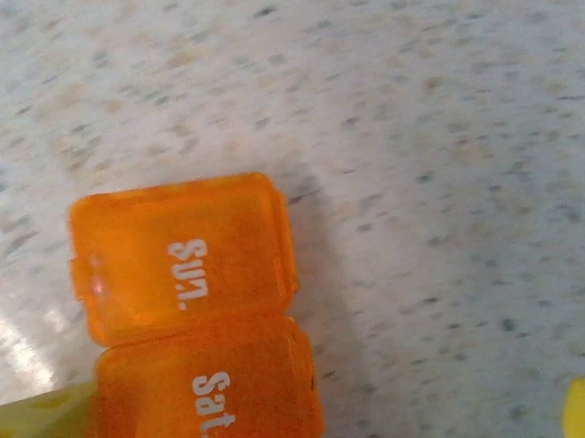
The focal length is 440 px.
Input: what's the in-plane offset to the containers @ <196, 336> from the tool tip's line
A: right by 30 millimetres / up by 15 millimetres
B: left by 30 millimetres / up by 15 millimetres
Output: B
Input: How far away from the viewer does the containers @ <196, 336> sit?
A: 48 millimetres
B: 89 millimetres
C: 165 millimetres
Output: B
